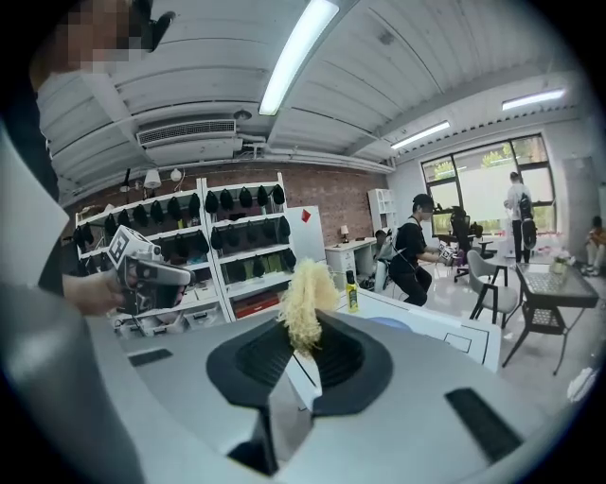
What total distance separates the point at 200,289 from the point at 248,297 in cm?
86.0

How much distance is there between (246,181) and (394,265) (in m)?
2.439

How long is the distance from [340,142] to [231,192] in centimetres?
250.0

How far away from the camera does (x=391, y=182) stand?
3.947m

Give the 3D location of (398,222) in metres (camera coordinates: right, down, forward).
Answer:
(2.934, -0.507, 3.866)

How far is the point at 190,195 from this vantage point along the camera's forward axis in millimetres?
1352

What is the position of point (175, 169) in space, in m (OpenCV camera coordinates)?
(-1.559, -0.862, 1.322)

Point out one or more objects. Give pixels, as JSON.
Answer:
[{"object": "sponge", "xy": [303, 301]}, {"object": "plate", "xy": [388, 322]}]

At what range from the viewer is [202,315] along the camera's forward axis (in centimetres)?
140.9

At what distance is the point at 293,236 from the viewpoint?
6.427ft

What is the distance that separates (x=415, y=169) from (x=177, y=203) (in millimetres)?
5265

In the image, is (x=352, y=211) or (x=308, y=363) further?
(x=352, y=211)

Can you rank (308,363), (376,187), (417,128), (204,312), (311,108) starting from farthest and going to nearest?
(376,187)
(417,128)
(311,108)
(204,312)
(308,363)

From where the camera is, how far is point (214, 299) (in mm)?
1481

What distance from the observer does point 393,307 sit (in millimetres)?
572

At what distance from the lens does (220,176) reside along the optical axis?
2.033 meters

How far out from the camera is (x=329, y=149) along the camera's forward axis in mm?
2950

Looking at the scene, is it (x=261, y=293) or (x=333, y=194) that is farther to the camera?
(x=333, y=194)
